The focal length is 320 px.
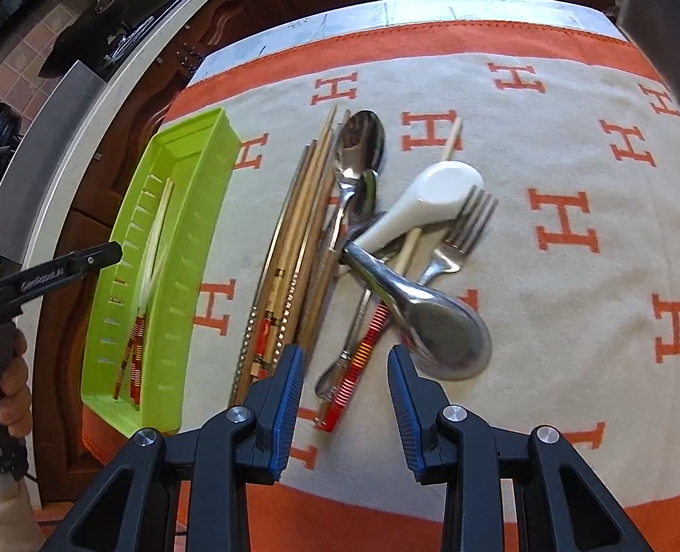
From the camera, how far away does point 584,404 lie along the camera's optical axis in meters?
0.13

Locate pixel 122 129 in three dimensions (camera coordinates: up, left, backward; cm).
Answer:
(25.0, 37.2, -40.1)

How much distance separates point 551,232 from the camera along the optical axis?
166 mm

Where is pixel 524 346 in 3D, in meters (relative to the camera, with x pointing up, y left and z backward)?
(-0.040, -0.104, -0.155)

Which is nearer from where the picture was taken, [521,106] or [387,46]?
[521,106]

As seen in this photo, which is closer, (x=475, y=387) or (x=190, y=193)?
(x=475, y=387)

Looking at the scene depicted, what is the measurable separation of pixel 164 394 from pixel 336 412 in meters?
0.14

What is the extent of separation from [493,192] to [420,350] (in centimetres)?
11.5

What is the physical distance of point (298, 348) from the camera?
0.12 m

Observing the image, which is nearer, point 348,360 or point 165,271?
point 348,360

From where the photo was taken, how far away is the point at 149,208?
29.6cm

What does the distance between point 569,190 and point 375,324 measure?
161mm

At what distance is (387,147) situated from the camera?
0.743ft

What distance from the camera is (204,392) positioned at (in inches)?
8.60

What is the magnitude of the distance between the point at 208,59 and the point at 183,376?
520mm

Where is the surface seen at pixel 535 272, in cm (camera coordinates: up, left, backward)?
(0.2, -11.7, -16.4)

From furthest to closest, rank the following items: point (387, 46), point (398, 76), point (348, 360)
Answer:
1. point (387, 46)
2. point (398, 76)
3. point (348, 360)

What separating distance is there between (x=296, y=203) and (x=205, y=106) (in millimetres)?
253

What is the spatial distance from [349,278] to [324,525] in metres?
0.17

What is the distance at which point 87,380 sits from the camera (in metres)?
0.22

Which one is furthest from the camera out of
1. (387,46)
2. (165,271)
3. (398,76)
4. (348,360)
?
(387,46)

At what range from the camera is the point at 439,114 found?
22.1 centimetres

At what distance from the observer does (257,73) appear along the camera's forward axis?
0.33 m
